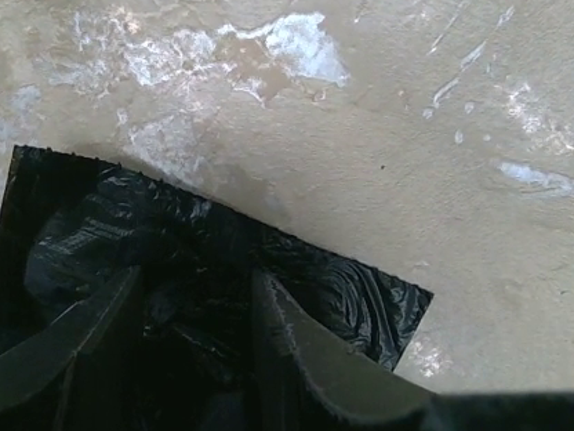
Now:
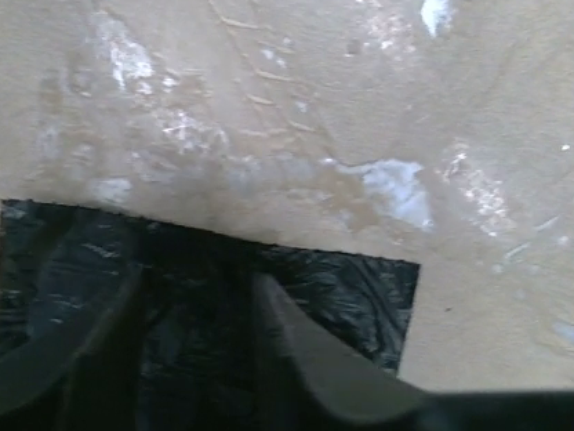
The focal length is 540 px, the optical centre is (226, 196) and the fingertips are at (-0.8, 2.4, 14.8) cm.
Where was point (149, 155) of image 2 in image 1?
[51, 58]
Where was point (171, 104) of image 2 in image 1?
[62, 1]
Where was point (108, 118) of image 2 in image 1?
[5, 28]
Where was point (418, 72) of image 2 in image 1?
out of view
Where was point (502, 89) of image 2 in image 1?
out of view
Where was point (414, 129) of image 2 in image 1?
out of view
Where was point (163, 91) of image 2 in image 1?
out of view
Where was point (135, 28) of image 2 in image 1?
out of view
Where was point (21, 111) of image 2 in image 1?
out of view
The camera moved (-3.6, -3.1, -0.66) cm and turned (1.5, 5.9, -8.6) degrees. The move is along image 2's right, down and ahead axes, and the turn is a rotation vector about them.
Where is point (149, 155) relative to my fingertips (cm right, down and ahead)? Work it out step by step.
Same point in image 1: (51, 58)
Lens distortion: small
With the camera's turn undone = (51, 58) rotated by (-1.5, -5.9, 8.6) degrees = (12, 38)
Shift in x = 12 - 149 = -137 px
Pixels from centre = 12 - 226 = -214 px
Depth = (focal length * move right - pixels from centre * move ahead) / shift = (540 * (-3.6) - (-214) * (-0.66)) / (-137) = (-1944 - 141.24) / (-137) = -2085.24 / (-137) = 15.2 cm
Right of the camera = (x - centre x) * depth / focal length = (149 - 226) * 15.2 / 540 = -2.2 cm
Down from the camera = (y - centre y) * depth / focal length = (155 - 196) * 15.2 / 540 = -1.2 cm
Offset = (right, down, depth) - fingertips = (-2.2, -1.2, 15.2) - (-0.8, 2.4, 14.8) = (-1.4, -3.6, 0.4) cm
Between the fingers? no
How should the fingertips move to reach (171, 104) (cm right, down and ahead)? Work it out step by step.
Same point in image 1: (62, 1)
Lens distortion: small
With the camera's turn undone = (62, 1) rotated by (-1.5, -5.9, 8.6) degrees = (33, -17)
Shift in x = 33 - 171 = -138 px
Pixels from centre = 33 - 226 = -193 px
Depth = (focal length * move right - pixels from centre * move ahead) / shift = (540 * (-3.6) - (-193) * (-0.66)) / (-138) = (-1944 - 127.38) / (-138) = -2071.38 / (-138) = 15.0 cm
Right of the camera = (x - centre x) * depth / focal length = (171 - 226) * 15.0 / 540 = -1.5 cm
Down from the camera = (y - centre y) * depth / focal length = (104 - 196) * 15.0 / 540 = -2.6 cm
Offset = (right, down, depth) - fingertips = (-1.5, -2.6, 15.0) - (-0.8, 2.4, 14.8) = (-0.7, -5.0, 0.2) cm
Between the fingers? no
